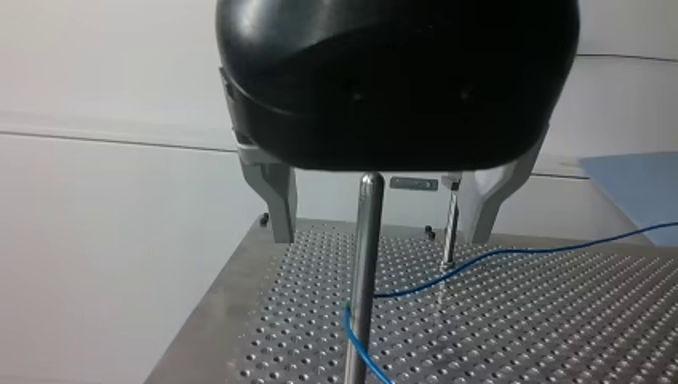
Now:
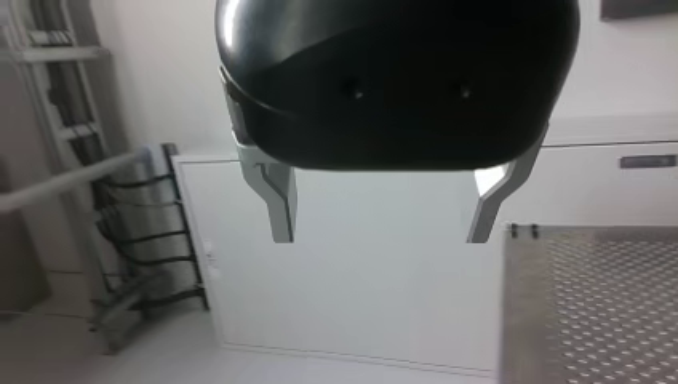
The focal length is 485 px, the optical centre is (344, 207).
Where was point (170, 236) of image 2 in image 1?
out of view
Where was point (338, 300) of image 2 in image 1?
[88, 314]
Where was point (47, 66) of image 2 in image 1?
out of view
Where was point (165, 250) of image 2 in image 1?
out of view
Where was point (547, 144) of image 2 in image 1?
hidden
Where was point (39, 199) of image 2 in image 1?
out of view
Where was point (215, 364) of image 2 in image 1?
out of view
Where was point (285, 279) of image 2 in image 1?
[20, 286]
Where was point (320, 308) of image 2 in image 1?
[64, 324]
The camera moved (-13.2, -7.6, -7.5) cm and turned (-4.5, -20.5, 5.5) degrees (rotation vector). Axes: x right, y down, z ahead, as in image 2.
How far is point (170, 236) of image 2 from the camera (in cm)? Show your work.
Same point in image 1: out of view, so can't triangulate
Estimated depth: about 189.2 cm
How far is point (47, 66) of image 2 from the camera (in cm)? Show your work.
Same point in image 1: out of view, so can't triangulate
Estimated depth: about 162.2 cm
